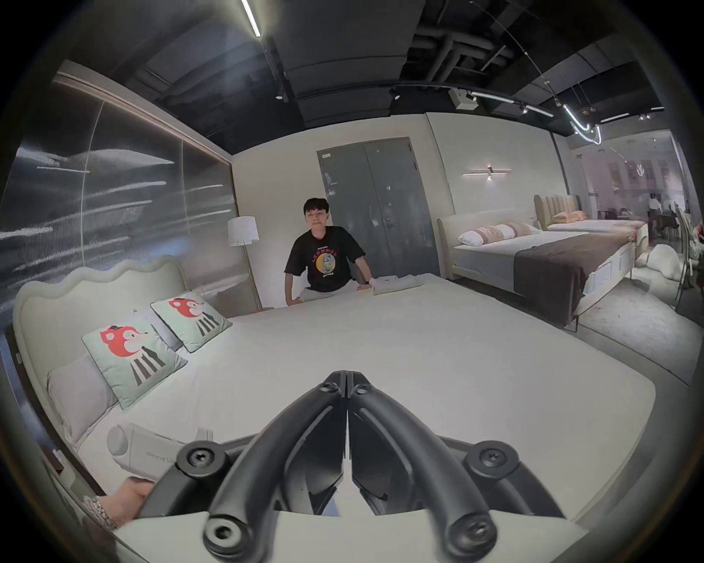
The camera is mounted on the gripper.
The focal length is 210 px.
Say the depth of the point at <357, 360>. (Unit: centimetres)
58.4
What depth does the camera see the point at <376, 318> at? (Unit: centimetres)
87.3
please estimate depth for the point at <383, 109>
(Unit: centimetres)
241.4
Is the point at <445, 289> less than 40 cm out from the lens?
No
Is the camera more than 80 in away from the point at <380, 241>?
Yes
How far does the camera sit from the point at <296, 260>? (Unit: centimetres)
162.0
